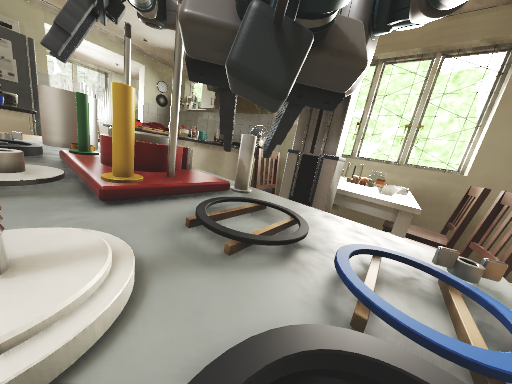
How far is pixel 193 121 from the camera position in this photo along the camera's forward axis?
419.5cm

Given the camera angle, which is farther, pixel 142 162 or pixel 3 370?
pixel 142 162

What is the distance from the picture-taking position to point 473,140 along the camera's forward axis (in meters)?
1.740

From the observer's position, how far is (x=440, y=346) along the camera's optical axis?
2.84 inches

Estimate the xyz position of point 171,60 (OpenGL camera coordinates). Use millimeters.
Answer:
(-1865, 2903, -4047)

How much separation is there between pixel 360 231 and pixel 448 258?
0.077m

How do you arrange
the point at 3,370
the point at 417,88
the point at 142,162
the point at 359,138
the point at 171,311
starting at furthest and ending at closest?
the point at 417,88 → the point at 359,138 → the point at 142,162 → the point at 171,311 → the point at 3,370

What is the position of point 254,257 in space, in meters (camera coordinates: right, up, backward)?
(-0.001, -0.047, -0.131)

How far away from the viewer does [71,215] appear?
0.473 feet

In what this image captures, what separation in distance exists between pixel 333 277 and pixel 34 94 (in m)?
4.053

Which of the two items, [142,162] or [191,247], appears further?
[142,162]

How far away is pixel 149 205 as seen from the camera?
190 millimetres

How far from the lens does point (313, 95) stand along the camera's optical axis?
153mm

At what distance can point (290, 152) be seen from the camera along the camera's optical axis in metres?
0.869

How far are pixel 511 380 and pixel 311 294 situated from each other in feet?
0.239

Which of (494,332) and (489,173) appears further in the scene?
(489,173)

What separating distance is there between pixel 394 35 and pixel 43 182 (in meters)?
2.926

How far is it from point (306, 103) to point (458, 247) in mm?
2556

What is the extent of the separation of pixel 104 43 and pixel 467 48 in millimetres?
5191

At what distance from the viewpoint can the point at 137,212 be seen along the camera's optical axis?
169 millimetres

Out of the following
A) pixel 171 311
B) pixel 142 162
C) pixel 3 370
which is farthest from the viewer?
pixel 142 162

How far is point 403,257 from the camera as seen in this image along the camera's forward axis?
144mm

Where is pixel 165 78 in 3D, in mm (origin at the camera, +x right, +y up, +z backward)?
(-2100, 2634, -4254)
